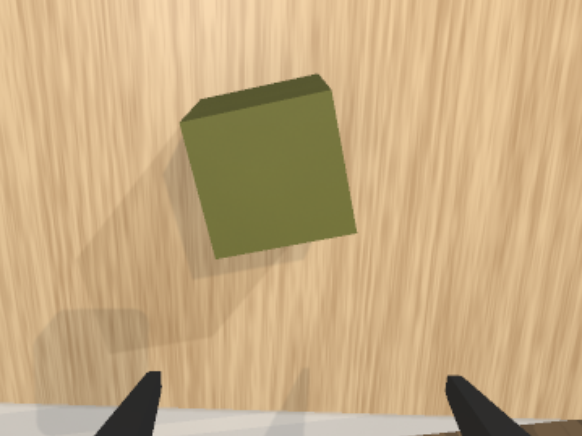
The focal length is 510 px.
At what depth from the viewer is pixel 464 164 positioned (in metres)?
0.184

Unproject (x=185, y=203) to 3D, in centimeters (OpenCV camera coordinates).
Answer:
(-4.0, -0.6, 18.6)

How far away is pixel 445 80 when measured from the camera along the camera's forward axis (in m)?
0.173

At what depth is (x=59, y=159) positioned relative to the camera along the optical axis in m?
0.178

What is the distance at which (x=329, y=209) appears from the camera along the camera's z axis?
14.4 centimetres

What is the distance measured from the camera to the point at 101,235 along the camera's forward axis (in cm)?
19.0

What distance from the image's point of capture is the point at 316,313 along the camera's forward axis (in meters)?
0.205

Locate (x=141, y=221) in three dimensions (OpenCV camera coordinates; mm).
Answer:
(-57, 1, 188)

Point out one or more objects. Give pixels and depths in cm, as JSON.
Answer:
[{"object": "block", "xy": [269, 167], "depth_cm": 13.9}]

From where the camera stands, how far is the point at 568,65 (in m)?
0.172

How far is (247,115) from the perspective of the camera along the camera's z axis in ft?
0.437
